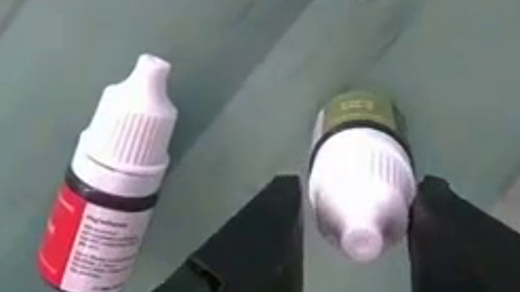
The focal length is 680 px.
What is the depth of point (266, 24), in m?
0.137
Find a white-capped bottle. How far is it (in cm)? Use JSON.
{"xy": [363, 171], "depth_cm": 10.3}
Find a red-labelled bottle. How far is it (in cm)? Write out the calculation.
Location: (118, 164)
Endpoints: (73, 161), (156, 191)
Size in the image = √((156 - 73)² + (191 - 161)²) = 88 px
Real size ≈ 1.6 cm
Distance = focal length × real size / size in the image = 680 × 1.6 / 88 = 12.4 cm
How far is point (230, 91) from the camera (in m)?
0.140
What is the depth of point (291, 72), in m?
0.139
